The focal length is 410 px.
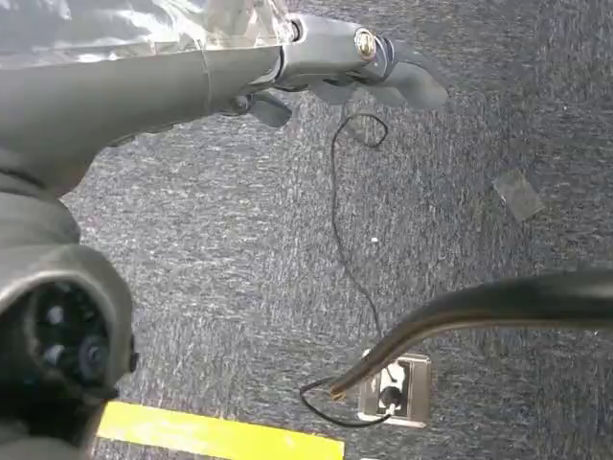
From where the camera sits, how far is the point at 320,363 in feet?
2.274

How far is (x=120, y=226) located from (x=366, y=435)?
0.586m

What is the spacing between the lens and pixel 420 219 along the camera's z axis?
0.720 m

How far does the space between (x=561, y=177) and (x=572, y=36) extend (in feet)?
0.976

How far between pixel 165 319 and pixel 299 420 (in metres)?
0.296

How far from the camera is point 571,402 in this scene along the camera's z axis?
0.604m

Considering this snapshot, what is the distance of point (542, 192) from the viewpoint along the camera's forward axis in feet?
2.271

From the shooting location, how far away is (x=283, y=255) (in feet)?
2.458

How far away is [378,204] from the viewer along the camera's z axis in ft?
2.429

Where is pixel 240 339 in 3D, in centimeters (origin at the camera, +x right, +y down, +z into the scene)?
(-11.2, 19.1, 72.7)

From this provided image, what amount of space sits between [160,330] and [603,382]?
0.748 m

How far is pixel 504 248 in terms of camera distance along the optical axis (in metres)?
0.681

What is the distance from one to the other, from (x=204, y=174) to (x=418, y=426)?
58.9 centimetres

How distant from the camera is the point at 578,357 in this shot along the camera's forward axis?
0.617 meters

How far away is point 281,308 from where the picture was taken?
72.8 cm

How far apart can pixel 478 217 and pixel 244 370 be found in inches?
19.17

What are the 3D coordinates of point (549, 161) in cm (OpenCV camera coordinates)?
(44.0, -12.4, 70.2)

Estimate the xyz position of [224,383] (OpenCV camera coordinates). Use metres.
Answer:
(-0.138, 0.263, 0.714)
